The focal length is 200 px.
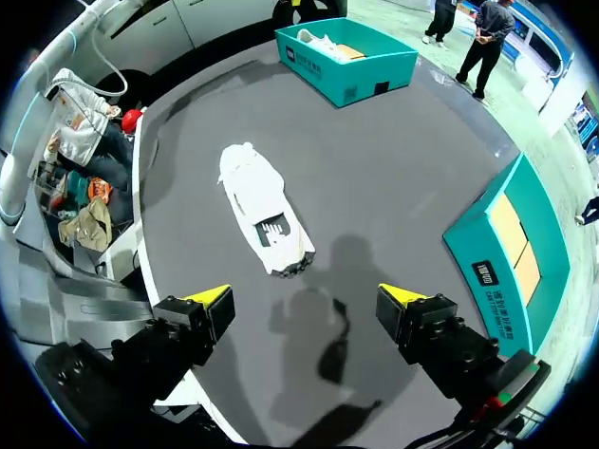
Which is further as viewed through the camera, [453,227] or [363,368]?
[453,227]

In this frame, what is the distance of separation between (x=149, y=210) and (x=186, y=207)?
0.15 meters

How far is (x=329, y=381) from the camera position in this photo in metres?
0.29

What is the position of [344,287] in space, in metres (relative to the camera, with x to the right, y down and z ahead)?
(0.078, 0.111, 0.337)

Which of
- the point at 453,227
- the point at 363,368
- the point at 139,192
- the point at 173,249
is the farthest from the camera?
the point at 139,192

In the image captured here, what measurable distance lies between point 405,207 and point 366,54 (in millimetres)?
611

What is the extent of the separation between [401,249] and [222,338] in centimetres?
38.7

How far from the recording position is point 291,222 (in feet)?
0.97

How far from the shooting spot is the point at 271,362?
31.0cm

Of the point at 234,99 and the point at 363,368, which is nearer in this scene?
the point at 363,368

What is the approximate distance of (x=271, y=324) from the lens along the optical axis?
33.2 centimetres

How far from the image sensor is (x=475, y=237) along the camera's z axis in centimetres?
24.3

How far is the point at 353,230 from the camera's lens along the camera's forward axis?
0.36 meters

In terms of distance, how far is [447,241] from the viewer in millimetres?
322

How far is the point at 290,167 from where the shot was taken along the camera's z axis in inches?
16.47

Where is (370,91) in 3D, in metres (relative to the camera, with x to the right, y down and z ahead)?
(0.192, -0.361, 0.436)

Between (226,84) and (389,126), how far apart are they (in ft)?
1.86

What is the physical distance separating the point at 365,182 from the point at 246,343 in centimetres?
39.6

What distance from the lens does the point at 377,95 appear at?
0.46 metres

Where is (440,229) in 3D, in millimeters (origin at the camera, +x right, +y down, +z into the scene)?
(290, 13, 340)

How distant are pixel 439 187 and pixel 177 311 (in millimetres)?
484

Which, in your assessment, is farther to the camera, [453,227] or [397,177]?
[397,177]

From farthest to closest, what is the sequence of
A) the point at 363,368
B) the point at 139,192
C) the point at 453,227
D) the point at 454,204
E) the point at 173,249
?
the point at 139,192 > the point at 173,249 > the point at 454,204 > the point at 453,227 > the point at 363,368
